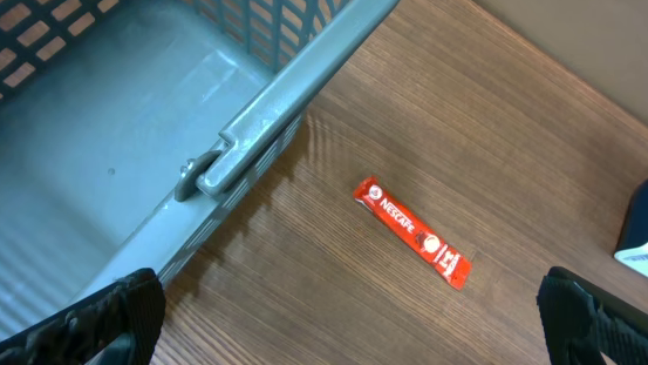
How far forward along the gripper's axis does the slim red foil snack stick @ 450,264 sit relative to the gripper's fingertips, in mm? 253
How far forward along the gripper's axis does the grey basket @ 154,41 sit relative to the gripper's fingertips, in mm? 356
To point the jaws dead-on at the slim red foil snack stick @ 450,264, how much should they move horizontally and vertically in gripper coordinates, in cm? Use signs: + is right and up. [10.8, -22.2]
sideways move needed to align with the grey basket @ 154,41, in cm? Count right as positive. -21.9
